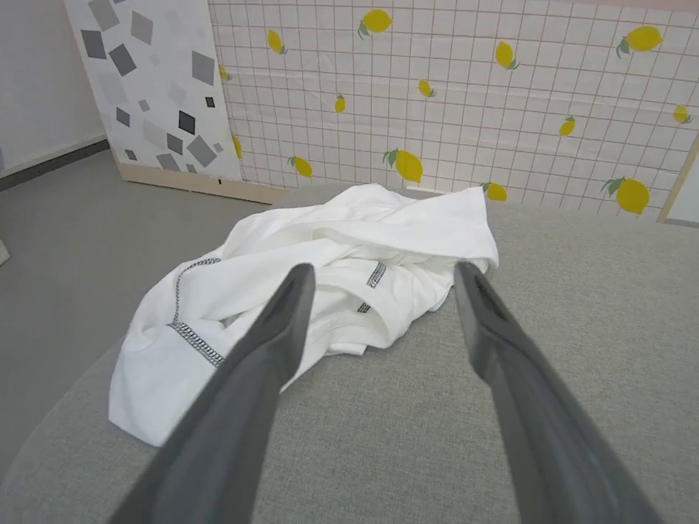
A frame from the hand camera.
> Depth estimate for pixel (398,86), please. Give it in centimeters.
about 89.3 cm
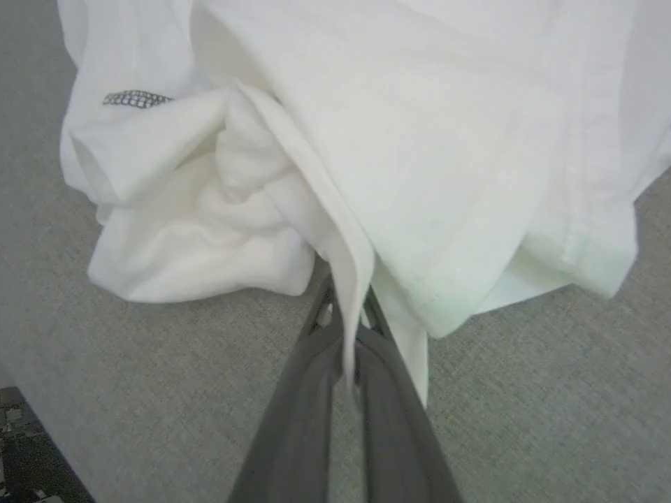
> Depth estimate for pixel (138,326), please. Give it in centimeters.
about 14.8 cm
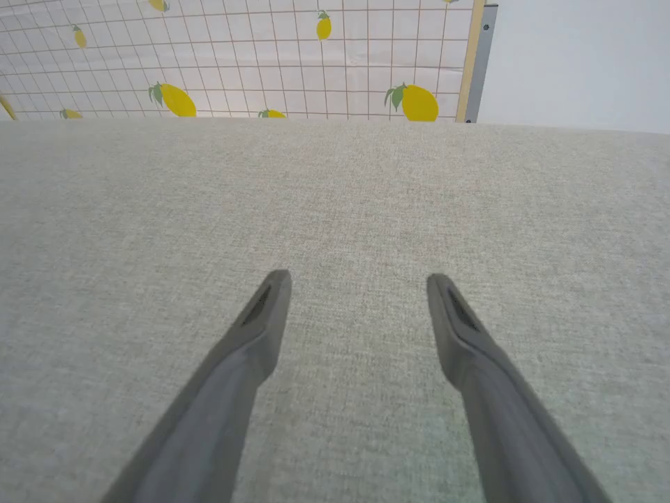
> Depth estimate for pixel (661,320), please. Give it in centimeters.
about 12.0 cm
